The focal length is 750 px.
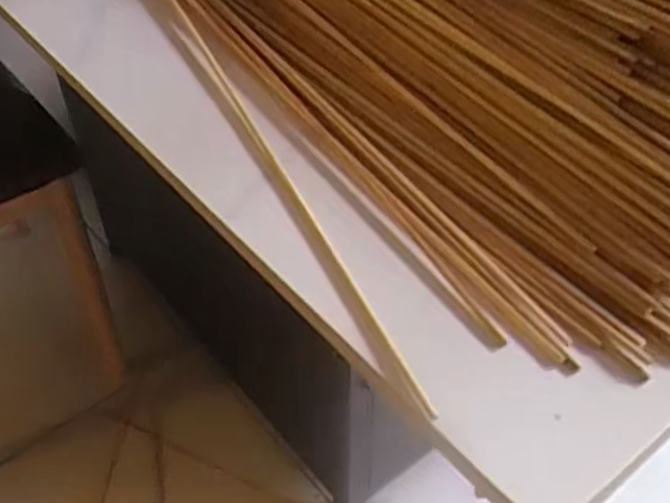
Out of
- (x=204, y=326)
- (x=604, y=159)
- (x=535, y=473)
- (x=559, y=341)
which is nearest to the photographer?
(x=559, y=341)

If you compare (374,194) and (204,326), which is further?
(204,326)

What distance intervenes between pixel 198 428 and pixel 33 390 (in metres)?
0.265

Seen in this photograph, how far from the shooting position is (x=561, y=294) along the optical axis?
28.9 cm

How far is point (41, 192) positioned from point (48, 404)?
0.405 m

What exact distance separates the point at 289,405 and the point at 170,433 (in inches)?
9.39

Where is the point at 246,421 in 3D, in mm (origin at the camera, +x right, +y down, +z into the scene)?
(-125, 239, 1073)

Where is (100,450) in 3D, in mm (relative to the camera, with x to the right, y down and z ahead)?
(-324, 274, 1043)

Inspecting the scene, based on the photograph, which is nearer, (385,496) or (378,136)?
(378,136)

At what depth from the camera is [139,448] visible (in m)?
1.045

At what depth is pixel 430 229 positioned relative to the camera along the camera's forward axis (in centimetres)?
31.5

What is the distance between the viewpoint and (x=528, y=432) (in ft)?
3.081

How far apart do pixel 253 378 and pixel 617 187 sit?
1.010 m

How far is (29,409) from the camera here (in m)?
1.118

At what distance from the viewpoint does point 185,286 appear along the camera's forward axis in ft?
4.041

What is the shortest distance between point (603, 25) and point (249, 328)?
950 mm

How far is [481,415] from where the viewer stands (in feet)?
3.103

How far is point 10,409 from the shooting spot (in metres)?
1.114

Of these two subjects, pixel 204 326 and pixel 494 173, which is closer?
pixel 494 173

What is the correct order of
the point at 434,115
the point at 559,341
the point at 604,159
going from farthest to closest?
the point at 434,115, the point at 604,159, the point at 559,341

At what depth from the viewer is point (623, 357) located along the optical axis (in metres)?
0.268

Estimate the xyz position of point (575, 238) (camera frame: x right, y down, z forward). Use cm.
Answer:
(9.3, -0.5, 29.6)

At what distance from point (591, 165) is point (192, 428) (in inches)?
33.87
